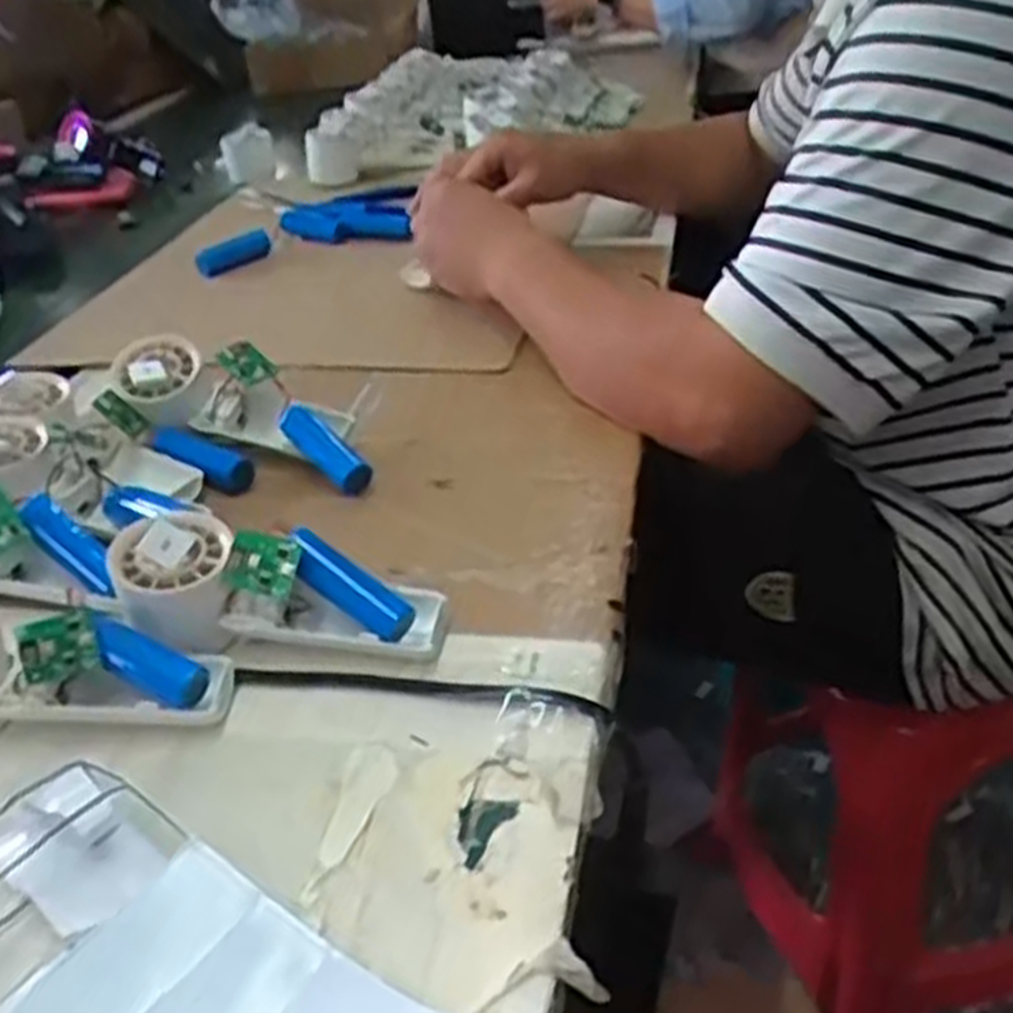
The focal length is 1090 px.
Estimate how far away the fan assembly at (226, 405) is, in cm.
69.0
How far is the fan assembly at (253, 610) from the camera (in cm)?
52.2
